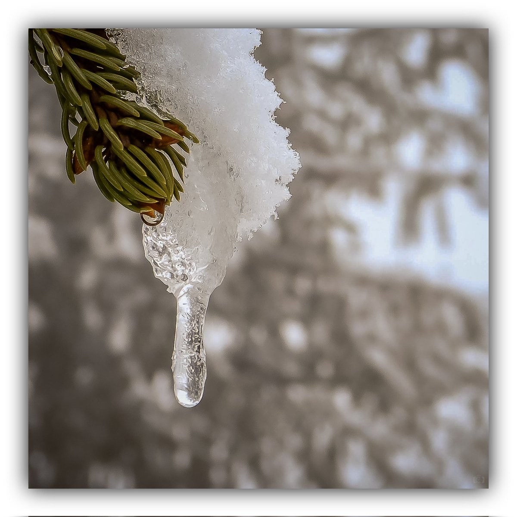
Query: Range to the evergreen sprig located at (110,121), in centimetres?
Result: I'd estimate 21.3 cm.
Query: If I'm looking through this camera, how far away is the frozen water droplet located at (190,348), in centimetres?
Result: 23.4 cm from the camera.
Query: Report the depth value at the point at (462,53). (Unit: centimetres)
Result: Depth: 25.9 cm.
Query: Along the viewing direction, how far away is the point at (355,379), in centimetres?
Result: Roughly 26.0 cm.
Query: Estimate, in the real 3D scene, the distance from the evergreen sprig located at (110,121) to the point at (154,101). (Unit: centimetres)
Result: ~2.3 cm
